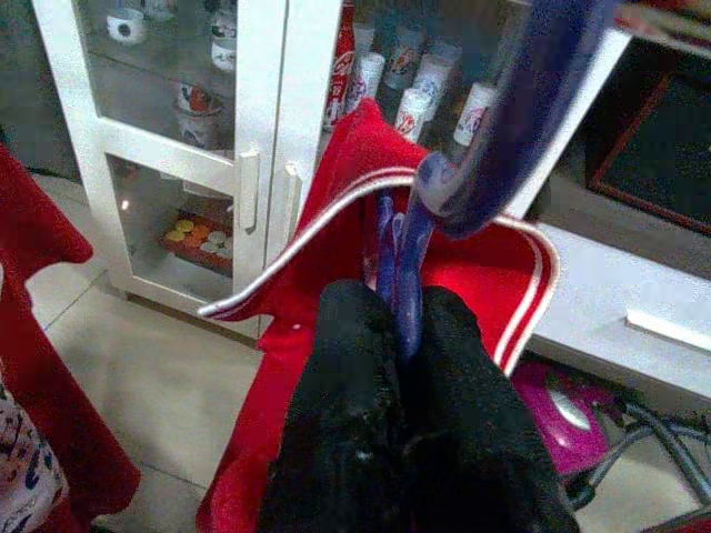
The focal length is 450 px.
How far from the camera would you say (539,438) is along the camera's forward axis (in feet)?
0.199

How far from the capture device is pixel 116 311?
1.062m

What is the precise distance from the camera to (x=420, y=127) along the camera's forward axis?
2.327 feet

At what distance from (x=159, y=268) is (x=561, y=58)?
1.120 meters

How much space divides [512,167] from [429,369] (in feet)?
0.107

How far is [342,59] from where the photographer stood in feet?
2.175

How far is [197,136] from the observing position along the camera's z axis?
2.546 feet

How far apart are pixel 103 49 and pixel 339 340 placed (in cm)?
84.5

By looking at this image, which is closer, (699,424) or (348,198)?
(348,198)

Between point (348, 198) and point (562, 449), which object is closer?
point (348, 198)

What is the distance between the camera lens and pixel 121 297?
109.3 centimetres

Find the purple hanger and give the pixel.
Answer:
[467, 167]

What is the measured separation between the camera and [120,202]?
894 mm

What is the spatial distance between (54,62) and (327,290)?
83.7 cm

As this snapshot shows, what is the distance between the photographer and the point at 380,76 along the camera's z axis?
27.75 inches

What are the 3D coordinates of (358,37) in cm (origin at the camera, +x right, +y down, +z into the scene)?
(0.6, -33.9, 67.8)

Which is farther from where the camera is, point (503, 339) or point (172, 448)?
point (172, 448)

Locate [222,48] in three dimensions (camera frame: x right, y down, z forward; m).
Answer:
(-0.194, -0.314, 0.661)
